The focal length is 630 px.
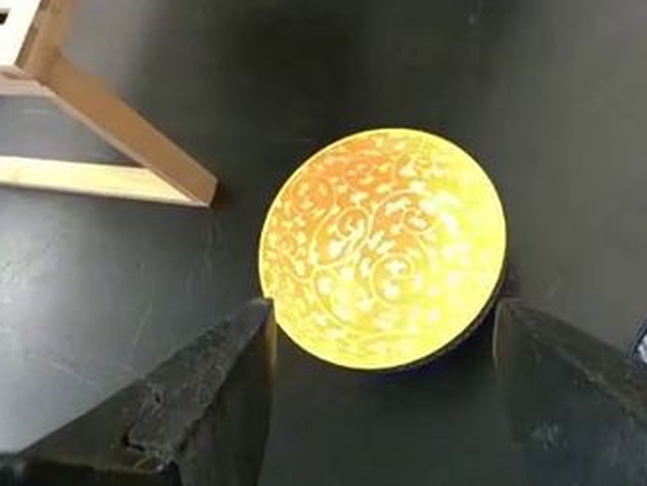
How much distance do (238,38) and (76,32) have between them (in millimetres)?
159

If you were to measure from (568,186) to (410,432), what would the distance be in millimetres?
153

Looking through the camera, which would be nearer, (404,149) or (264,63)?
(404,149)

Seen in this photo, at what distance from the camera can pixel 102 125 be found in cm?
31.3

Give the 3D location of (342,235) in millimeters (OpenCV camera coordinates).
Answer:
(10, -5, 355)

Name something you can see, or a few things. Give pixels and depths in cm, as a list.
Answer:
- mustard yellow bowl (382,250): 35.0 cm

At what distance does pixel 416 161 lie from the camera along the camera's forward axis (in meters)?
0.323

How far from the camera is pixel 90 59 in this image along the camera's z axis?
0.497 metres

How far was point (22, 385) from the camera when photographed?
420 mm

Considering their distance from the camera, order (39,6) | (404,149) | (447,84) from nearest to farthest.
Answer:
(39,6), (404,149), (447,84)

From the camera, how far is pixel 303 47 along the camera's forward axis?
0.425 meters

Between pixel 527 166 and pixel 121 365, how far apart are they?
27.1 cm

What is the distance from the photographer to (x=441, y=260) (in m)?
0.337

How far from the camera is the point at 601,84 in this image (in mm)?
344

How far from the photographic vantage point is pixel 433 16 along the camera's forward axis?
15.57 inches

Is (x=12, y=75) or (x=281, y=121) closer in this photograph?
(x=12, y=75)

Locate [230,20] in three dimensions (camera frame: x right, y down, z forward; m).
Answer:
(-0.068, -0.163, 0.457)

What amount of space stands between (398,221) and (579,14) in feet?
0.535
